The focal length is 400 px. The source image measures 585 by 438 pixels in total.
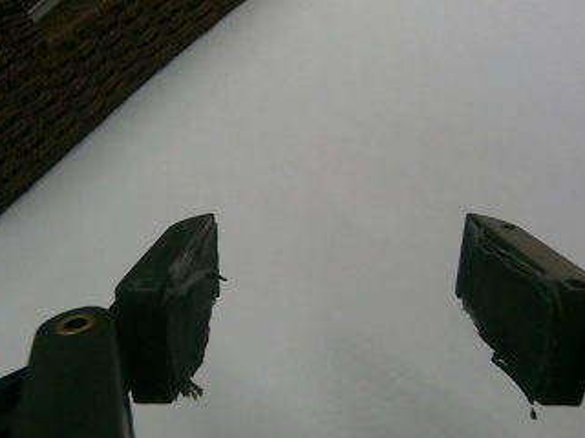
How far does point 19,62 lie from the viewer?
27.2cm

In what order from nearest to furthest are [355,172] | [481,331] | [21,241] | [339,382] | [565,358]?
1. [565,358]
2. [481,331]
3. [339,382]
4. [355,172]
5. [21,241]

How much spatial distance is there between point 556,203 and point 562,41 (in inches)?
4.92

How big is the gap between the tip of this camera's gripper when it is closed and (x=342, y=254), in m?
0.10

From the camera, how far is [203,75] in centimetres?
33.1

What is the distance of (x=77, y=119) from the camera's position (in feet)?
1.04

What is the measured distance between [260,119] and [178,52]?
0.13 m

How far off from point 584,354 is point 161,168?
0.27m

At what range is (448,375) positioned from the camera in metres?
0.17

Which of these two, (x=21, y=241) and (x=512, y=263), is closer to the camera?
(x=512, y=263)

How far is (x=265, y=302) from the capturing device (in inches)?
8.20

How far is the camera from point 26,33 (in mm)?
268

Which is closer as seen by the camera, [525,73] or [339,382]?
[339,382]

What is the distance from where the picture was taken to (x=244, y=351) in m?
0.20

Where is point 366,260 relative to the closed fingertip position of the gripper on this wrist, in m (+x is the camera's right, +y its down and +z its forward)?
(0.026, 0.015, 0.093)

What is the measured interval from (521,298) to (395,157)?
16.7 centimetres

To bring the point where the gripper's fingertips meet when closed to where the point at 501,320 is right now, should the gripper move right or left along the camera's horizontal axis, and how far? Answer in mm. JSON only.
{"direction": "right", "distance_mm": 32}

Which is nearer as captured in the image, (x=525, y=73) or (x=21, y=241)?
(x=525, y=73)

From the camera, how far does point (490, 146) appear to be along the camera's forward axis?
8.61 inches

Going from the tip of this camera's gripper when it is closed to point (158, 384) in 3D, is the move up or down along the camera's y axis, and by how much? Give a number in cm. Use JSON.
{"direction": "down", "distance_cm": 2.4}

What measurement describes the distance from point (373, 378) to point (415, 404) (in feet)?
0.07

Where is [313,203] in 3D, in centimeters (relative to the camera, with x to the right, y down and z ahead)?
(1.2, -0.9, 23.2)

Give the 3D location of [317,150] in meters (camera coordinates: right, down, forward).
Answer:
(0.016, -0.044, 0.252)

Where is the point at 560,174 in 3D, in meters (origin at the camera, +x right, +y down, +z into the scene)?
(0.138, -0.023, 0.199)

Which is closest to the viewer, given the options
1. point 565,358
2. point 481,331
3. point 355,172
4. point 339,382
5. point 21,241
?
point 565,358

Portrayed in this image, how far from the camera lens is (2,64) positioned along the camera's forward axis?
26.7 centimetres

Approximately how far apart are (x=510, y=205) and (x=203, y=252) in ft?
0.56
